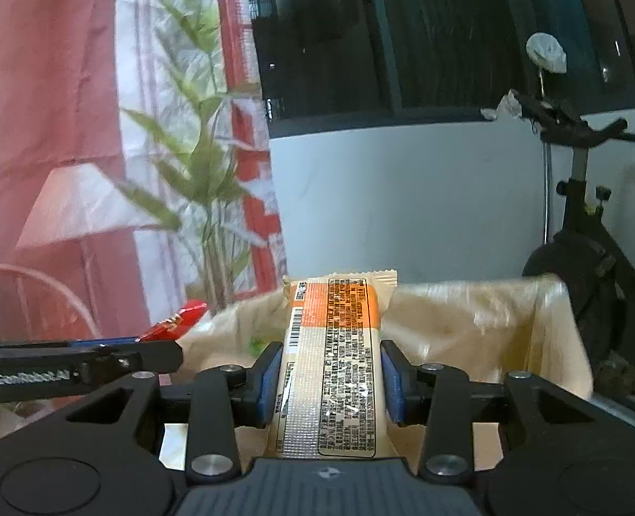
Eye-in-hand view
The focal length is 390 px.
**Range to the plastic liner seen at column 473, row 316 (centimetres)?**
Around 35.5 centimetres

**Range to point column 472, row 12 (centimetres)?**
Around 148.0 centimetres

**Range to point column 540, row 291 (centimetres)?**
Around 31.9 centimetres

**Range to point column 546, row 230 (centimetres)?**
Around 146.1 centimetres

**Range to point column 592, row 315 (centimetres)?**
Around 106.8 centimetres

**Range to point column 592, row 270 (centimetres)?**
Around 102.3 centimetres

